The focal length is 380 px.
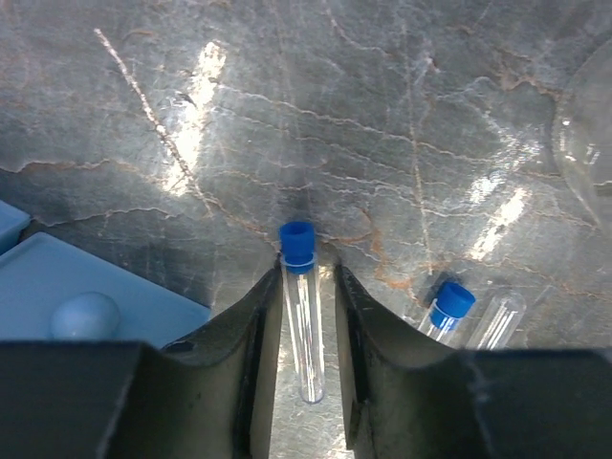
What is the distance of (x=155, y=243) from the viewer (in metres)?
0.145

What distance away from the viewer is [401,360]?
64 millimetres

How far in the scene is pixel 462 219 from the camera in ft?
0.462

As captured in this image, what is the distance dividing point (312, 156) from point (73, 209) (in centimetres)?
9.2

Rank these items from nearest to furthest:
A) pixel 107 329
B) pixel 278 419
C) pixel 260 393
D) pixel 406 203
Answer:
1. pixel 260 393
2. pixel 107 329
3. pixel 406 203
4. pixel 278 419

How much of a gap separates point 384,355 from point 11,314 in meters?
0.110

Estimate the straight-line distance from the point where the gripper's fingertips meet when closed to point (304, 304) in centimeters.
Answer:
1.3

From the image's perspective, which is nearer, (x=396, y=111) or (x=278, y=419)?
(x=396, y=111)

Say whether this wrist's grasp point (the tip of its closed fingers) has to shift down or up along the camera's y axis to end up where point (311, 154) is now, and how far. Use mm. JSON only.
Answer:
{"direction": "up", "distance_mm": 45}

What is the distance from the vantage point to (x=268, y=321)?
10.3 cm

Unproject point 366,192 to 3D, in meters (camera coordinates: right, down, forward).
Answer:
(0.020, -0.014, 0.137)

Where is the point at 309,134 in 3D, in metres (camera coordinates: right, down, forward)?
(-0.001, -0.033, 0.128)

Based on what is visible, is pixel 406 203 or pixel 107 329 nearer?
pixel 107 329

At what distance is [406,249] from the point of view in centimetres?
14.6

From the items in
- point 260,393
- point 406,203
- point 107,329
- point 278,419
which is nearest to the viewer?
point 260,393

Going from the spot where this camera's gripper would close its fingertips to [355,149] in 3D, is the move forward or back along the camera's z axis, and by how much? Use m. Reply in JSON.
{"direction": "back", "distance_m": 0.019}

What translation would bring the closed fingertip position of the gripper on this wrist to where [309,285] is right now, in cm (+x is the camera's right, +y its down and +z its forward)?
(0.1, 0.3, -0.1)

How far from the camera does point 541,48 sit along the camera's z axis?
4.58 inches

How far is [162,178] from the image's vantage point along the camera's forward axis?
134 mm

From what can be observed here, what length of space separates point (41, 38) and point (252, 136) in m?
0.071

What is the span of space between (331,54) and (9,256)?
126 millimetres

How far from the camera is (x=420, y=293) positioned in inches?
6.10

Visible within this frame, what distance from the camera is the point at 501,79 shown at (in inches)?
4.73

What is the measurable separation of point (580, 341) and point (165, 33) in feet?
0.676

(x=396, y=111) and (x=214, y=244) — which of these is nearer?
(x=396, y=111)

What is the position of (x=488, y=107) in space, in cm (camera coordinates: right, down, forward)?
(5.9, -4.1, 12.4)

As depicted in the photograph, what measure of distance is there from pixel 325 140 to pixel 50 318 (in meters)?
0.104
